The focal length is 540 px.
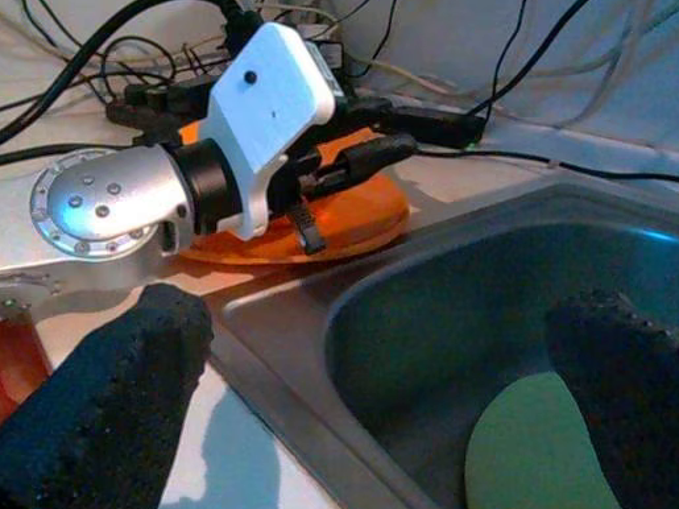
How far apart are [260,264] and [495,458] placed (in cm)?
24.1

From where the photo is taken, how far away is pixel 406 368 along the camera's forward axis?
1.364 ft

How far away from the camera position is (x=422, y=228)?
43.9cm

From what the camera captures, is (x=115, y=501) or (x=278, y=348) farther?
(x=278, y=348)

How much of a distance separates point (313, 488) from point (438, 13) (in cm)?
61.3

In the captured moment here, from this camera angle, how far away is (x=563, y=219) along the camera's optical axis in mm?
457

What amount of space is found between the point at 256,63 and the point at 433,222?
259 mm

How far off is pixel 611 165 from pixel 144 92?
56.8cm

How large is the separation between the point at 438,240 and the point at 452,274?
0.097 ft

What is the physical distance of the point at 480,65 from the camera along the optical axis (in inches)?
25.10

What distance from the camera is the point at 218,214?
10.64 inches

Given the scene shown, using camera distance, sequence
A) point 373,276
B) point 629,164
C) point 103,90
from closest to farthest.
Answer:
point 373,276, point 629,164, point 103,90

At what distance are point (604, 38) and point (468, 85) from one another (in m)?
0.178

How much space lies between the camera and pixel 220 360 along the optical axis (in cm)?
29.3

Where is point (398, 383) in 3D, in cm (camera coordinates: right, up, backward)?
(4.6, -10.1, -41.5)

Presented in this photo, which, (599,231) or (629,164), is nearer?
(599,231)

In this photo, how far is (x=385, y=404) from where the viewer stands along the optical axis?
16.21 inches

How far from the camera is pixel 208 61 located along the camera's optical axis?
0.865 meters

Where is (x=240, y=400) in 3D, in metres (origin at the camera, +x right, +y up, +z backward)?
(-0.051, -0.075, -0.274)

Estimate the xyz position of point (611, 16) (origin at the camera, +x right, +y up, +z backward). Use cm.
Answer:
(25.7, 22.5, -49.9)

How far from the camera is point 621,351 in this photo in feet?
0.266

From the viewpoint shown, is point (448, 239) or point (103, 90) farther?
point (103, 90)

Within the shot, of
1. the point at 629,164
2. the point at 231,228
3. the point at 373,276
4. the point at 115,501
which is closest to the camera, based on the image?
the point at 115,501
